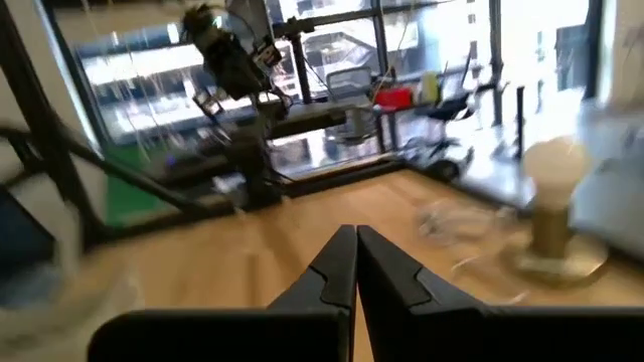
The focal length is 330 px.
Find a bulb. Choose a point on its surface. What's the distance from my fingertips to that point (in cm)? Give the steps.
Where the fingertips would meet: pixel (359, 237), depth ≈ 10.9 cm
Bulb: pixel (557, 160), depth ≈ 32.2 cm
Ahead = object depth − fingertip depth = 32.2 − 10.9 = 21.3 cm
Right of the fingertips ≈ 21.8 cm
Down from the fingertips ≈ -4.0 cm
Total distance = √(ahead² + right² + down²) = √(21.3² + 21.8² + (-4.0)²) = 30.7 cm
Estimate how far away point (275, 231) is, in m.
0.617
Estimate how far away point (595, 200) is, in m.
2.220
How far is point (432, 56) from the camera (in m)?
4.118
